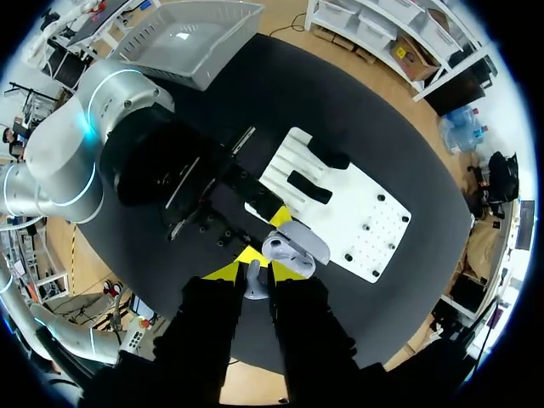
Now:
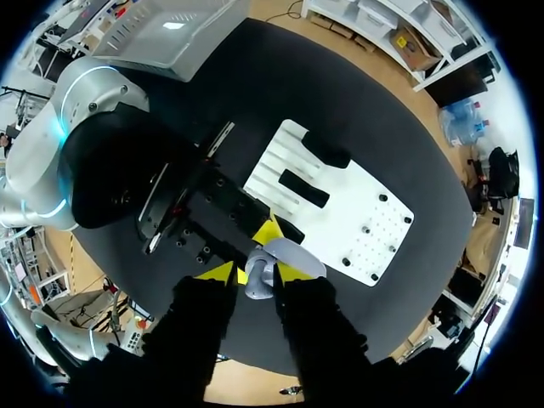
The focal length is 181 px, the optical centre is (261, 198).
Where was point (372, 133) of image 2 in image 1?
[370, 139]
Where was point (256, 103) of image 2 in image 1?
[266, 112]
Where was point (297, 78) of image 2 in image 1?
[303, 90]
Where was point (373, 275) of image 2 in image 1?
[374, 272]
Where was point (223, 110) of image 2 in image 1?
[236, 118]
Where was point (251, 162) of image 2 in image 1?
[262, 165]
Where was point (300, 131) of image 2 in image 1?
[306, 137]
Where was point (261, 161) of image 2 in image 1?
[271, 163]
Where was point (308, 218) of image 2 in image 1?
[313, 215]
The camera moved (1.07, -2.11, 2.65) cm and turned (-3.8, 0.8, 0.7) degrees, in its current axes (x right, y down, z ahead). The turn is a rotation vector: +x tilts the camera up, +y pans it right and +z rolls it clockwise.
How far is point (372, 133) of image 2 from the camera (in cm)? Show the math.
In image 1: (370, 139)
Lens distortion: too large to triangulate
Depth ~ 24.6 cm
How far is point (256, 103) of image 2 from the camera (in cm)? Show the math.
In image 1: (266, 112)
Lens distortion: too large to triangulate
Depth ~ 24.7 cm
